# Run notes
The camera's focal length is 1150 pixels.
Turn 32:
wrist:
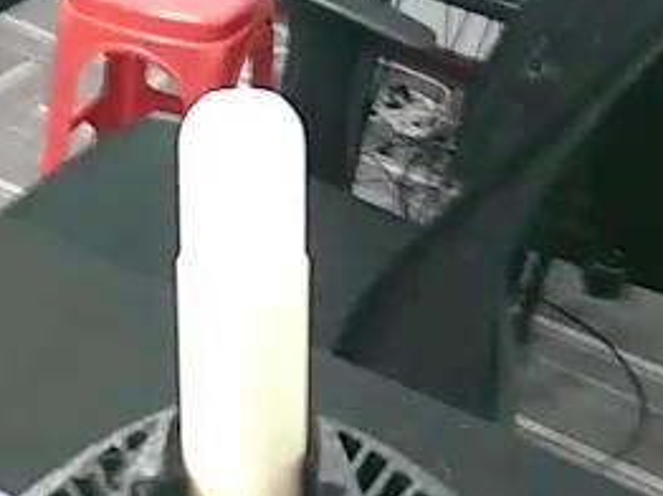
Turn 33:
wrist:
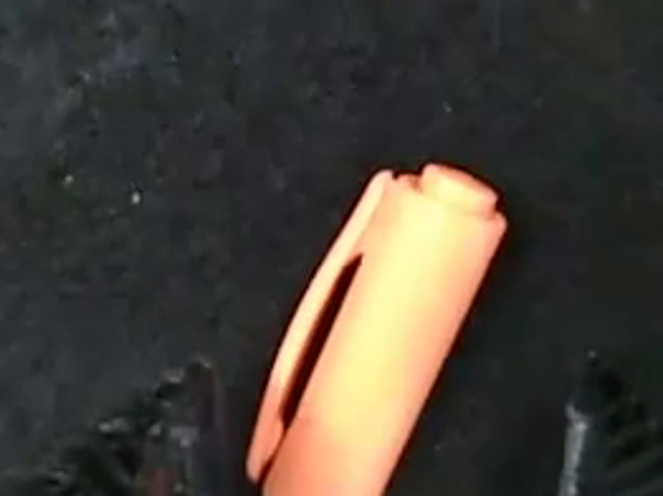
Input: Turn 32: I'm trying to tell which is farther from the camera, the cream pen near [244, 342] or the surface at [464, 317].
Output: The surface at [464, 317].
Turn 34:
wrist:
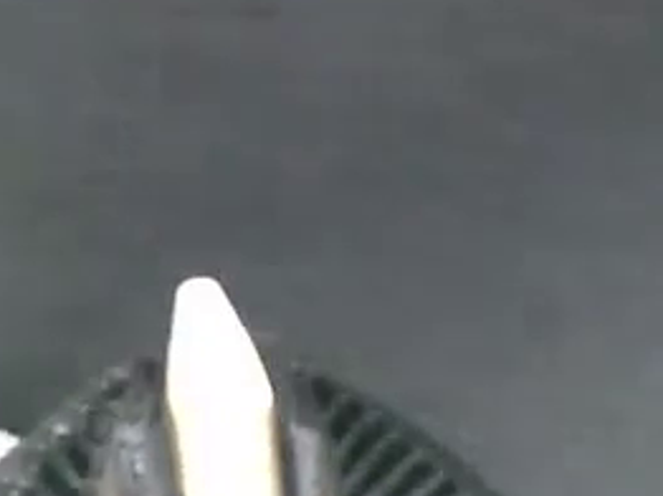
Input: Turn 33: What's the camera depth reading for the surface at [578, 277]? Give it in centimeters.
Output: Roughly 13.3 cm.
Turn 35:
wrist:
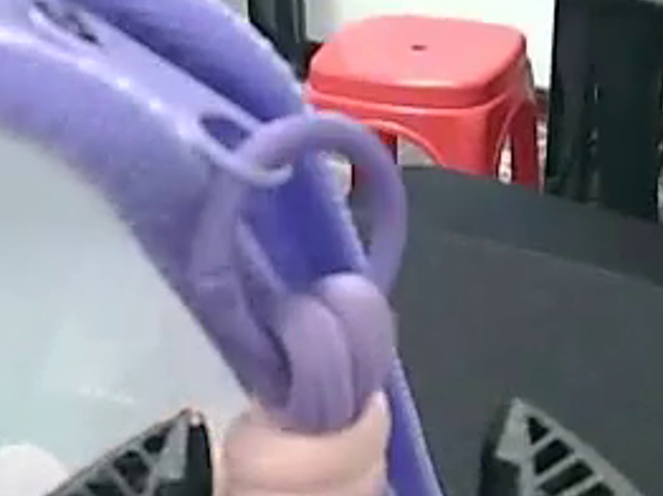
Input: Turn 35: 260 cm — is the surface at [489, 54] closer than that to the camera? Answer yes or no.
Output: Yes.
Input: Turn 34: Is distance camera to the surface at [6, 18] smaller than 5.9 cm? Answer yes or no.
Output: No.
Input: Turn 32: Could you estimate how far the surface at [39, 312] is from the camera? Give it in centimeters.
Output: Roughly 61.7 cm.
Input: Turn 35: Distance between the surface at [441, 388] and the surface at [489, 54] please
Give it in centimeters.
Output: Roughly 129.7 cm.
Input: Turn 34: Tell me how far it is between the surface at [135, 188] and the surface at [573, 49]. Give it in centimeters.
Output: Roughly 5.6 cm.
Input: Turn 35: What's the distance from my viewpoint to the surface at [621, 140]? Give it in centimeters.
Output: Roughly 108.4 cm.
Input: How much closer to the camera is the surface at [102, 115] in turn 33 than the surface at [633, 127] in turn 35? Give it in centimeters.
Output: 94.4 cm.
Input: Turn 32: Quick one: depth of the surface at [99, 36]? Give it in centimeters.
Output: Roughly 193.1 cm.
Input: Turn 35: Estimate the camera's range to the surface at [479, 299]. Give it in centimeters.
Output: Roughly 39.9 cm.
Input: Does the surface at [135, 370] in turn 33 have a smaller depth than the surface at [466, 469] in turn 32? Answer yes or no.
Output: Yes.
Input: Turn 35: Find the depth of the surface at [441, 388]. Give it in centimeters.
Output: Roughly 36.0 cm.
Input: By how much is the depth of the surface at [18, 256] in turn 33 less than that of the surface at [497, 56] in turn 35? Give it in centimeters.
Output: 146.7 cm.
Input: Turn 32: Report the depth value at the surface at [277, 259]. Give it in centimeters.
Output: Roughly 12.6 cm.
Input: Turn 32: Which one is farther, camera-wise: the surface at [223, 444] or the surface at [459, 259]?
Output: The surface at [459, 259].
